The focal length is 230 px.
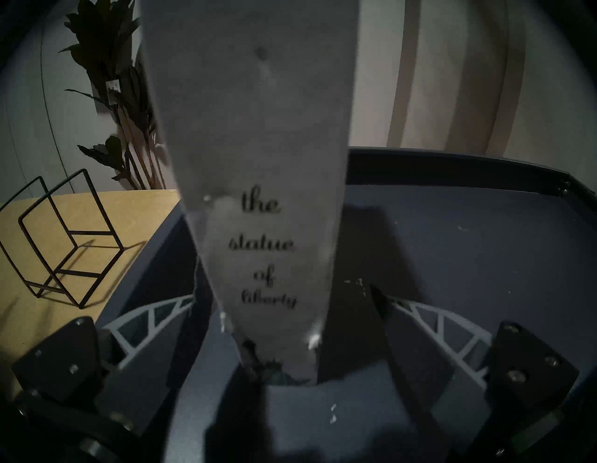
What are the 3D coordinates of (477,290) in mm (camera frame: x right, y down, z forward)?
(164, 54, 183)

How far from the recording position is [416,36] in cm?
105.3

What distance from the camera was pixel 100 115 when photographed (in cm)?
119.9

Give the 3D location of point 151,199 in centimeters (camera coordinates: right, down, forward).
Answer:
(-30.3, -6.4, 45.3)

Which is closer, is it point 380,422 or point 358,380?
point 380,422

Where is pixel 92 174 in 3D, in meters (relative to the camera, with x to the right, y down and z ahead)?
(-1.708, -0.470, 1.654)

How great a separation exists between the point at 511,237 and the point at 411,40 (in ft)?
4.629

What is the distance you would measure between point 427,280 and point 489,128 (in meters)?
1.777

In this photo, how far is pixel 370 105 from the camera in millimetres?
1135

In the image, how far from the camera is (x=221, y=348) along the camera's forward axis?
14.5 cm

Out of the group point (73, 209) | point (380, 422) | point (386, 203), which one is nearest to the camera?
point (380, 422)

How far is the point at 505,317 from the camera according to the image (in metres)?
0.158

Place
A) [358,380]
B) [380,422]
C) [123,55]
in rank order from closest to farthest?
[380,422] → [358,380] → [123,55]

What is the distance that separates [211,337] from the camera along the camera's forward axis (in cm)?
15.2

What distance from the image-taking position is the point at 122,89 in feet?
3.336

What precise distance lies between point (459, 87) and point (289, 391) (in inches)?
69.02

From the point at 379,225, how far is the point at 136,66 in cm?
152.7

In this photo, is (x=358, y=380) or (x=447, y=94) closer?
(x=358, y=380)

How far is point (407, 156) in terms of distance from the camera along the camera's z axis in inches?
12.35

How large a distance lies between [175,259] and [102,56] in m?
1.417

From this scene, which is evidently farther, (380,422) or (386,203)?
(386,203)

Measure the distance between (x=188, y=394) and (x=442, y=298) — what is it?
200 mm

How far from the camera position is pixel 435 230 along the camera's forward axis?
0.823 ft
